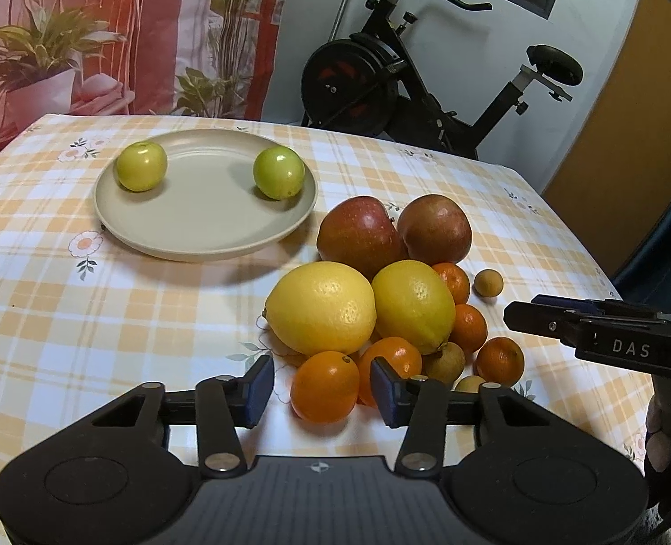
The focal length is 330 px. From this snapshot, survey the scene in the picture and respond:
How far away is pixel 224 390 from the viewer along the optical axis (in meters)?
0.098

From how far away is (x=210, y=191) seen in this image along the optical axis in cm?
28.3

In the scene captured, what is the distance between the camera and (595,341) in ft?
0.418

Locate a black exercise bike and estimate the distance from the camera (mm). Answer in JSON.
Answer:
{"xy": [412, 74], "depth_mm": 1091}

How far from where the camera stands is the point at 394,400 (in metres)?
0.104

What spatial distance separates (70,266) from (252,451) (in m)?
0.190

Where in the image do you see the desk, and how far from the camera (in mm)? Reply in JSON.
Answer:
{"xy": [103, 317], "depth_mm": 179}

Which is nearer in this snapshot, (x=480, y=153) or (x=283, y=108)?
(x=480, y=153)

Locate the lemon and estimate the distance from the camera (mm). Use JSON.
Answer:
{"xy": [321, 307], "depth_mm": 176}

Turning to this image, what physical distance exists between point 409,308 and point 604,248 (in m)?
0.855

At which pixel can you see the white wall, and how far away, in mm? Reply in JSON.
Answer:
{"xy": [483, 48], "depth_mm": 1078}

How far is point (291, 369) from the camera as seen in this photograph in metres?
0.195

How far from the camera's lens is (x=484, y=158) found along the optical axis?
4.419ft

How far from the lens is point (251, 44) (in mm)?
754

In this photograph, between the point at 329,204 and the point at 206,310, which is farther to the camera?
the point at 329,204

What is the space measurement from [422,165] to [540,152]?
1108mm

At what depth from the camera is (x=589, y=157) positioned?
62.6cm

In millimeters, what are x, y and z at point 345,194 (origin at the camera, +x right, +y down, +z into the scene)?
(11, -81, 344)

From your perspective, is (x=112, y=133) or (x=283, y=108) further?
(x=283, y=108)

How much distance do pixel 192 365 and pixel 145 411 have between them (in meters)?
0.111

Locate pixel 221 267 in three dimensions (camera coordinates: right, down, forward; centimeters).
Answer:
(-8.3, -0.4, 23.4)
